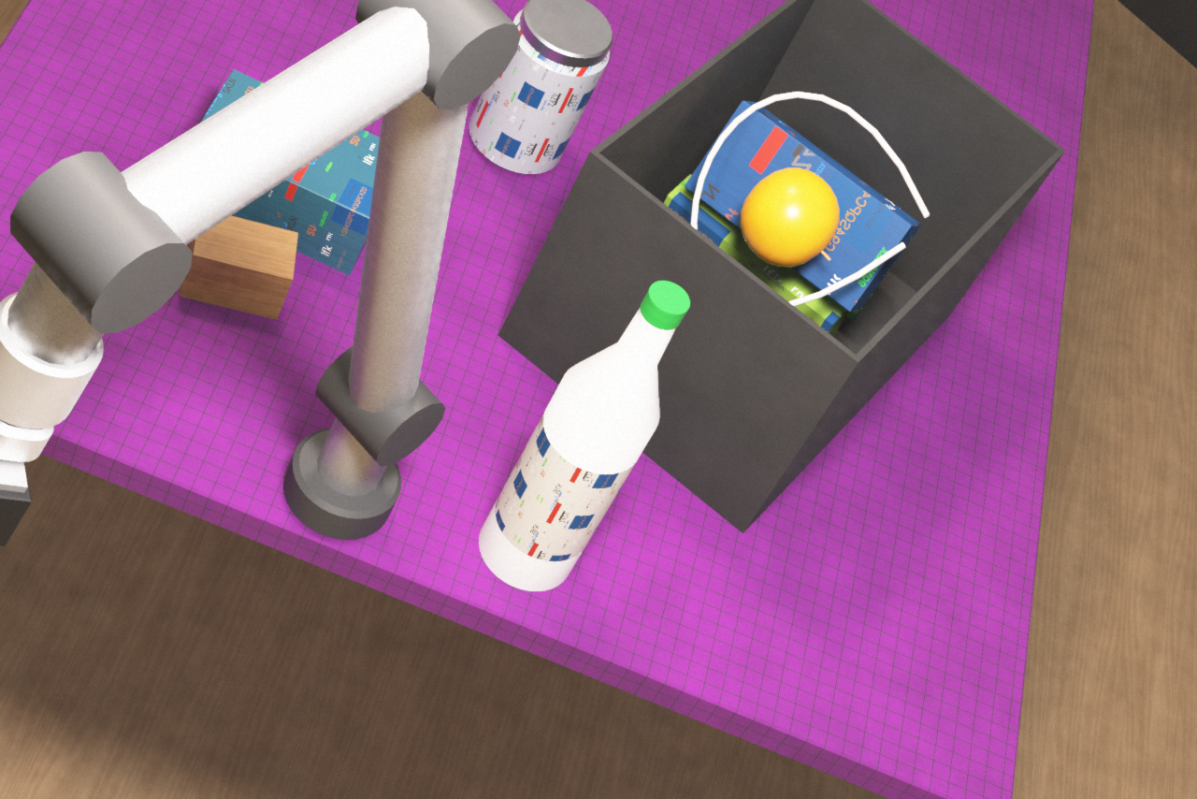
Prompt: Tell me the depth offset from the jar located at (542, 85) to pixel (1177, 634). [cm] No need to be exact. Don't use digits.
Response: One hundred twenty-five centimetres

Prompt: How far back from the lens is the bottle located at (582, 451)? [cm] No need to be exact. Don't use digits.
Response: One hundred seventy-two centimetres

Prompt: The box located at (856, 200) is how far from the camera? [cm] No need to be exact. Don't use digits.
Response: One hundred ninety-seven centimetres

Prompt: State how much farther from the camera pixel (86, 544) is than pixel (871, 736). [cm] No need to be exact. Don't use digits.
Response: Eighty-nine centimetres

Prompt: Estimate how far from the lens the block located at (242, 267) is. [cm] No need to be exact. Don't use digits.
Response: One hundred eighty-eight centimetres

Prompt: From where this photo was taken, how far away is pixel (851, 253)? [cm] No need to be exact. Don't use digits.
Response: One hundred ninety-eight centimetres

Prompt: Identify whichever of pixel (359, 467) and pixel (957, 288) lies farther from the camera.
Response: Pixel (957, 288)

